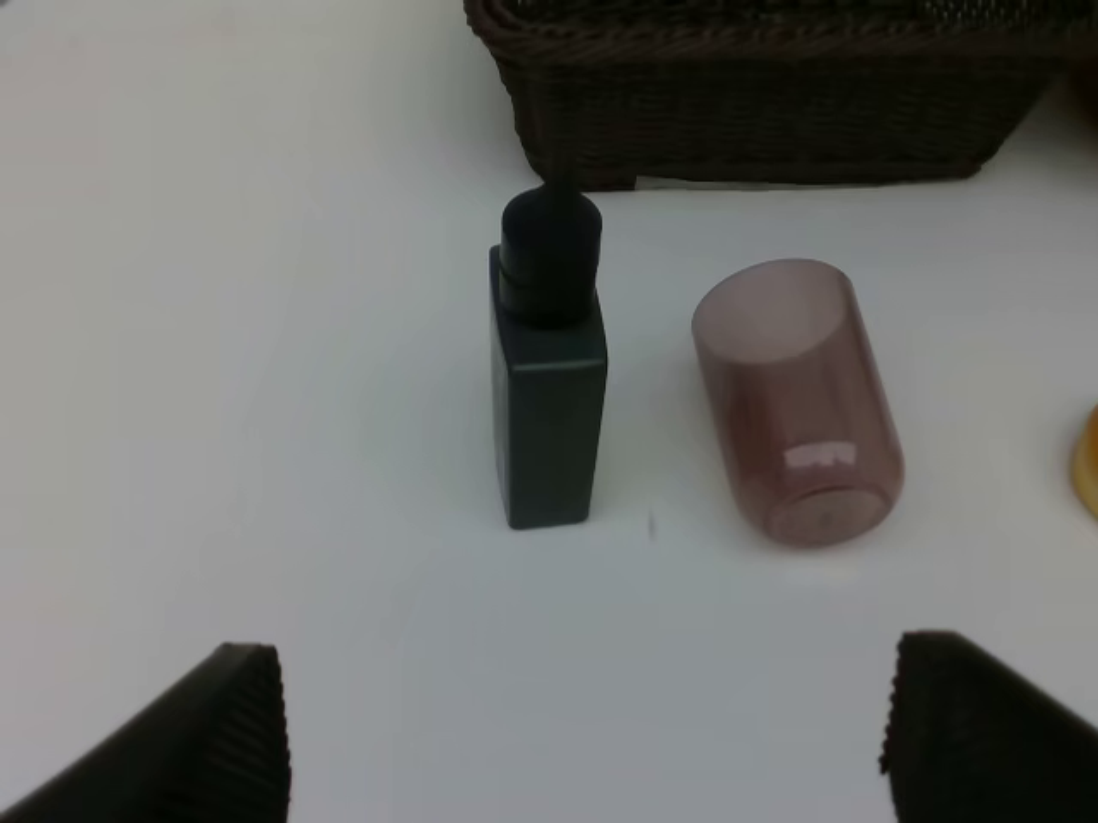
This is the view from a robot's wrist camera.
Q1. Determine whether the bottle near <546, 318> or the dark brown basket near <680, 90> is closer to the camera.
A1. The bottle is nearer the lens.

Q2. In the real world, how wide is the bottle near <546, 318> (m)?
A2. I'd put it at 0.036m.

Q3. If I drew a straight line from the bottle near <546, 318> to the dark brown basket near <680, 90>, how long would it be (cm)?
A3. Somewhere around 19.8cm.

